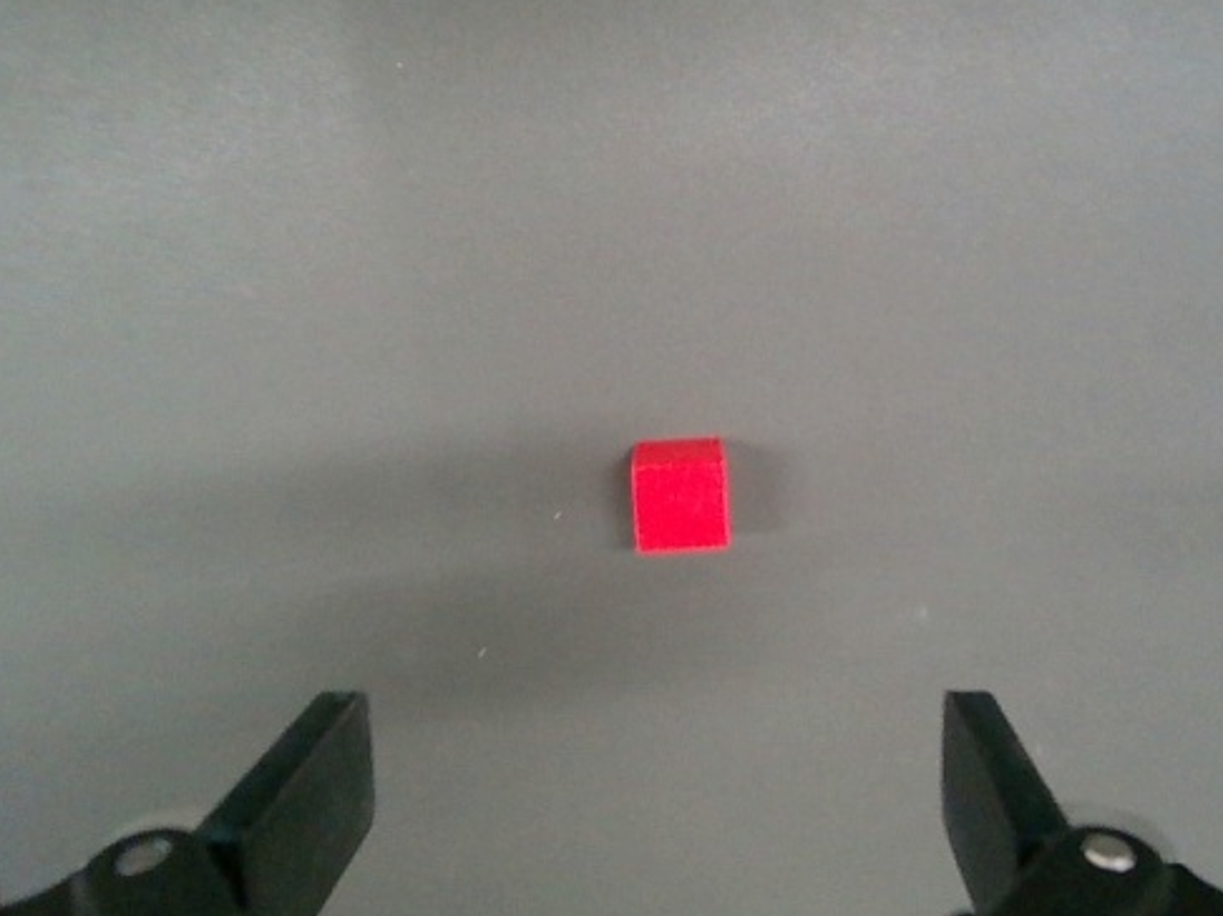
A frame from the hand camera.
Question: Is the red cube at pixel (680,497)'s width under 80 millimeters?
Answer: yep

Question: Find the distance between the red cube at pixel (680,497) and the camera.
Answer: roughly 36.5 centimeters

